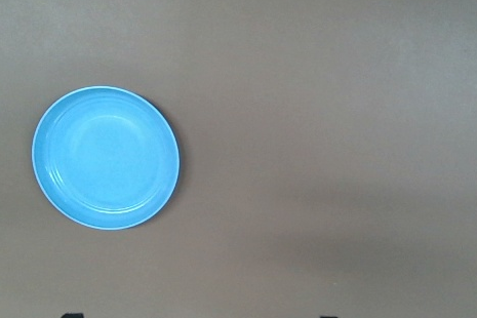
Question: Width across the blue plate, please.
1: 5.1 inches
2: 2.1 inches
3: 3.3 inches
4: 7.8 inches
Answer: 4

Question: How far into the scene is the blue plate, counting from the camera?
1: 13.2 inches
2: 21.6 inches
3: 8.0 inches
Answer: 2

